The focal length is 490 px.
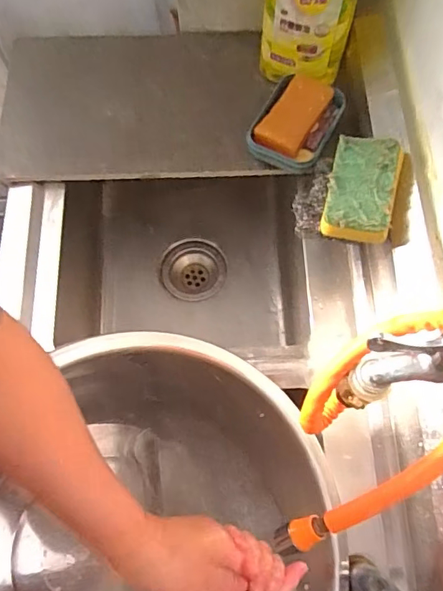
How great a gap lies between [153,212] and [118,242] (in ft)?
0.294

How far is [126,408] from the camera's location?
56.8cm

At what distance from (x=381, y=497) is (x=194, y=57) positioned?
0.652 m

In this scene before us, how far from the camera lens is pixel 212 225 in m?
0.885

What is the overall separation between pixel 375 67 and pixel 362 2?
10.8 cm

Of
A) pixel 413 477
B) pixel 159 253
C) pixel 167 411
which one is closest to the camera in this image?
pixel 413 477

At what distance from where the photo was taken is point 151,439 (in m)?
0.580

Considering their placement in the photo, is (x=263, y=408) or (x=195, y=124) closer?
(x=263, y=408)

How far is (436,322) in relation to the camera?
0.295m

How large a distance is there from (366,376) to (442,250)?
23.4cm

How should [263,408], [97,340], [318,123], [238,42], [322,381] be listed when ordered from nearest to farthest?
1. [322,381]
2. [97,340]
3. [263,408]
4. [318,123]
5. [238,42]

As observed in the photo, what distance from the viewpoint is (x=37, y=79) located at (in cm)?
73.7

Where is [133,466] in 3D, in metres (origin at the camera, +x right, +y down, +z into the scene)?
(-0.104, 0.201, 0.566)

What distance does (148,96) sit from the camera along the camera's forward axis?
70.9 cm

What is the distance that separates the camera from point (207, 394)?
52.6 cm

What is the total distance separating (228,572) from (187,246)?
1.875 ft

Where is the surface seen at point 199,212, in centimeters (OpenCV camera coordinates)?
(-3.9, -14.7, 89.0)

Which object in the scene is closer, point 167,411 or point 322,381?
point 322,381

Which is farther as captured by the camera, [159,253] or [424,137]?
[159,253]

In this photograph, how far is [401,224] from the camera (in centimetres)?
52.7

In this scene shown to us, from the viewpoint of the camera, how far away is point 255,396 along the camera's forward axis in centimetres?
49.6

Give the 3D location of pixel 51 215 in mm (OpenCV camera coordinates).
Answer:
(-226, -105, 659)

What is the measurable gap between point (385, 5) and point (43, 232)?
1.762ft
